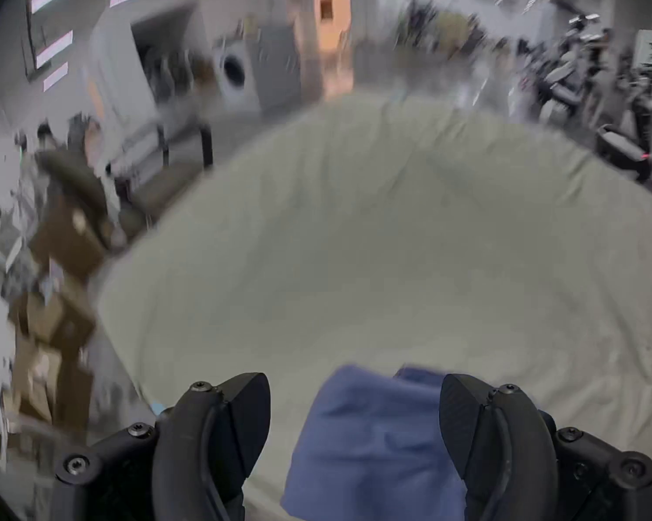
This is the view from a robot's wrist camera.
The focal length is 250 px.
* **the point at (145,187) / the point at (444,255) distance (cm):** 111
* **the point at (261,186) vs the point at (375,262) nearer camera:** point at (375,262)
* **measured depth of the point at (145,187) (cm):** 85
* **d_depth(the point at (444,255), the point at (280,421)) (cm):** 10
